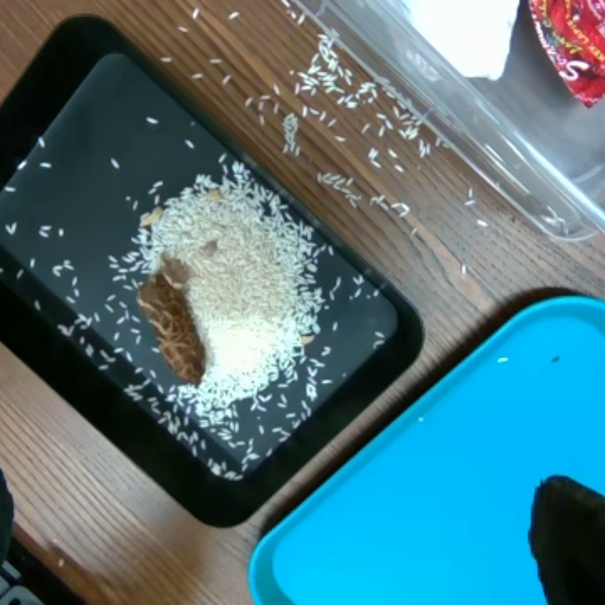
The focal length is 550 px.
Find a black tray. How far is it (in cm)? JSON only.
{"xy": [76, 103], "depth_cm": 33.4}
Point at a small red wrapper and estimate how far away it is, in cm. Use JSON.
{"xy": [599, 34], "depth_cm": 27.9}
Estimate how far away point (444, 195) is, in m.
0.323
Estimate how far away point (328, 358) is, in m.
0.346
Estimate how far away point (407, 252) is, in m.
0.331
